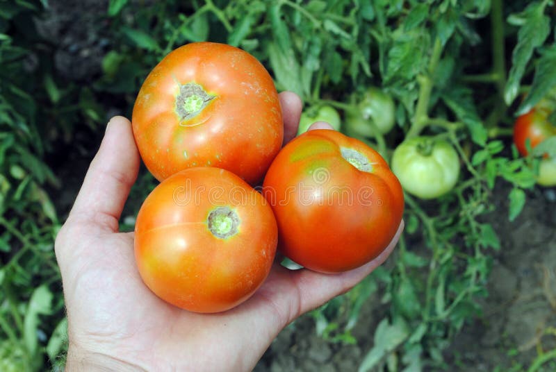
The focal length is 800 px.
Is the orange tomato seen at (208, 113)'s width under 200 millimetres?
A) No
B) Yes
B)
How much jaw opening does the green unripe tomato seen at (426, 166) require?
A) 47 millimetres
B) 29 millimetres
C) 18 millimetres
A)
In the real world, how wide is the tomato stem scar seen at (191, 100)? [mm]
17 millimetres
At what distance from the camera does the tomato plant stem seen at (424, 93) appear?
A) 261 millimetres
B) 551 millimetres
B)
